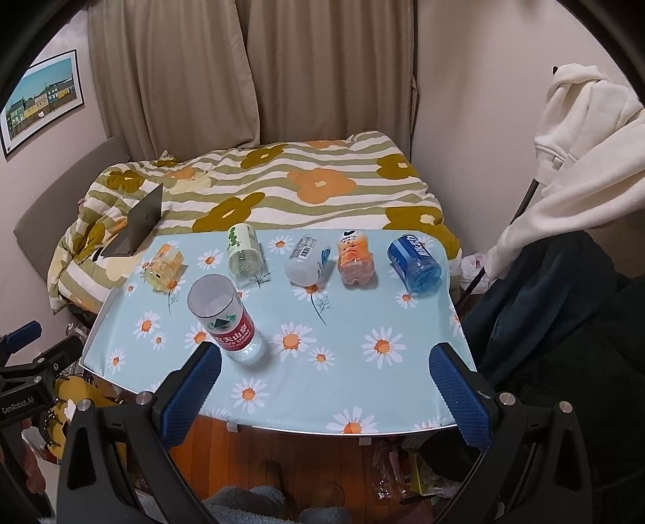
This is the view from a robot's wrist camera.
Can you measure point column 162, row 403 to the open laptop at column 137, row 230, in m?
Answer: about 1.045 meters
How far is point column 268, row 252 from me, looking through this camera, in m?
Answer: about 0.491 meters
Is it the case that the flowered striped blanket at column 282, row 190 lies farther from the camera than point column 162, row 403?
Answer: yes
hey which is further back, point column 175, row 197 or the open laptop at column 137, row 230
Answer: point column 175, row 197
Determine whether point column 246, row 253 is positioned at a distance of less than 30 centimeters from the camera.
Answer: no
